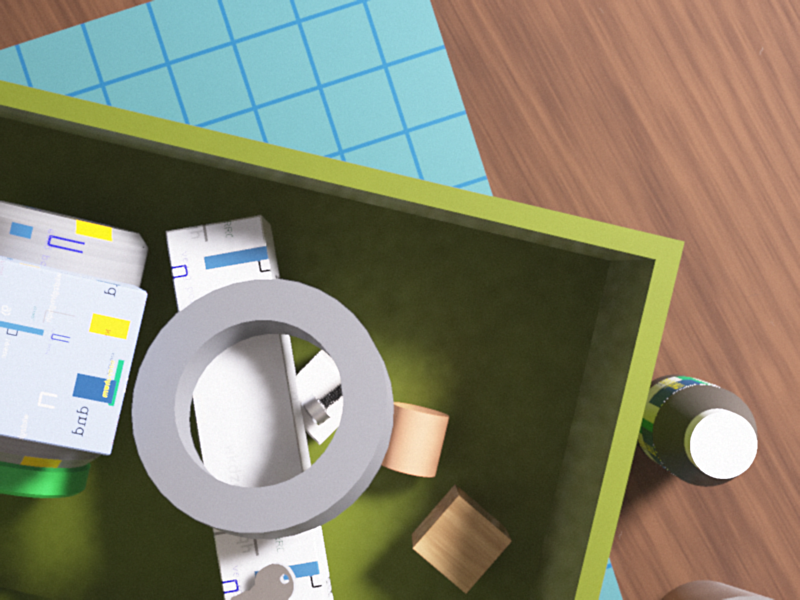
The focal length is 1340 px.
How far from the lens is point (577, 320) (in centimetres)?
70.3

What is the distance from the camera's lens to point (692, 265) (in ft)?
2.326

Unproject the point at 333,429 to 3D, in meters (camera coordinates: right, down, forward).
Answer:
(-0.033, 0.065, 0.671)

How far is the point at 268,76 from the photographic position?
701mm

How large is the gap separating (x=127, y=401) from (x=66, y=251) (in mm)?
116

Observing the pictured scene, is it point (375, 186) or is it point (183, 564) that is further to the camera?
point (183, 564)

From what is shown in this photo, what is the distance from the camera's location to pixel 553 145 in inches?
27.82

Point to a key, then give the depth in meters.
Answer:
(271, 584), 0.618 meters

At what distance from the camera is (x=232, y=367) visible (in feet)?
2.078

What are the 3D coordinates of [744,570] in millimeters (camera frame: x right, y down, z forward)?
(183, 144, 713)

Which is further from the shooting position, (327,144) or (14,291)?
(327,144)

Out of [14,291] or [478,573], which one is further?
[478,573]

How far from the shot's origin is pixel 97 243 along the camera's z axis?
2.037ft

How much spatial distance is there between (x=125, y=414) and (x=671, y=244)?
0.298 metres

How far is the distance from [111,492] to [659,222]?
0.321m

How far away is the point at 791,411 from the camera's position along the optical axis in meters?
0.712

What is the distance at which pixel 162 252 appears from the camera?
700mm

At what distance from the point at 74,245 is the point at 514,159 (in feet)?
0.767
